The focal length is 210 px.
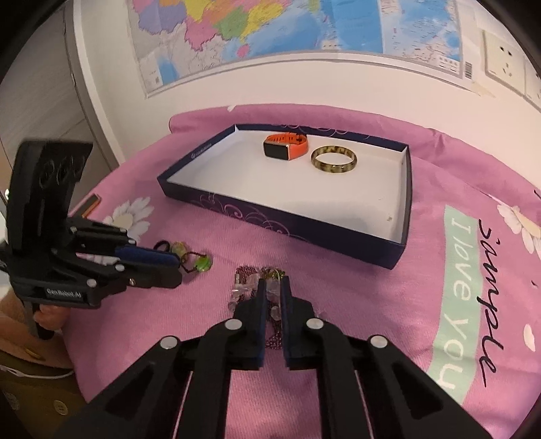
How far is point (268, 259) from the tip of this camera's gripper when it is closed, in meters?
0.047

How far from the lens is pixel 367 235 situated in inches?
5.28

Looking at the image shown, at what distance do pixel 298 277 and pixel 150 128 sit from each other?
2.962ft

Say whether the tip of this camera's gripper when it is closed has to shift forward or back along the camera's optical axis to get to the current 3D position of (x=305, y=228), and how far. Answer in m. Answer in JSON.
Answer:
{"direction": "forward", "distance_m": 0.037}

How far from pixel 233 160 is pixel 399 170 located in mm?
242

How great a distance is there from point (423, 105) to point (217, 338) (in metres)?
0.392

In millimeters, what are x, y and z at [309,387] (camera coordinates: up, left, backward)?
(-96, -24, -102)

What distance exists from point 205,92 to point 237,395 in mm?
607

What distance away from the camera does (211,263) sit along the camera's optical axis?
0.179 m

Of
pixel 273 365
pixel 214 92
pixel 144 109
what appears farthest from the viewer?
pixel 144 109

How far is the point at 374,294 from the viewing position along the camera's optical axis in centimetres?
13.6

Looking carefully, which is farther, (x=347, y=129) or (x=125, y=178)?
(x=125, y=178)

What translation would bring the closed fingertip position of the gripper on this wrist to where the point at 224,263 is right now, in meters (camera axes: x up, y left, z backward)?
(0.010, 0.043, -0.049)

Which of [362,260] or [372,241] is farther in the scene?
[362,260]

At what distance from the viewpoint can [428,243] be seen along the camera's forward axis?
6.03 inches

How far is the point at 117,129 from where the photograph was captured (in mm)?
894

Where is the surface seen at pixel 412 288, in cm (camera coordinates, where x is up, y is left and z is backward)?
(-4.3, -11.0, -13.1)

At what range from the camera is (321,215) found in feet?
0.647

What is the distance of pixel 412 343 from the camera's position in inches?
4.07

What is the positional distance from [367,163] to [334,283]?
7.19 inches

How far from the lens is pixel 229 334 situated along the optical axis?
0.070 m

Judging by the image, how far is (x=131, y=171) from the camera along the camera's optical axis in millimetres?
381

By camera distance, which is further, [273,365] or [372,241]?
[372,241]

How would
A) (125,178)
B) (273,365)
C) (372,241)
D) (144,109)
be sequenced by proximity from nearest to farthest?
(273,365) → (372,241) → (125,178) → (144,109)

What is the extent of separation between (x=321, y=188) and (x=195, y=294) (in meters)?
0.168

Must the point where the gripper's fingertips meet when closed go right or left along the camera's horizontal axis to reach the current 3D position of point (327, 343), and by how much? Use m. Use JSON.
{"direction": "right", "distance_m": 0.019}

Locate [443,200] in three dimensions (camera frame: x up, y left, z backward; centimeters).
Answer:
(4.0, -20.5, -18.1)
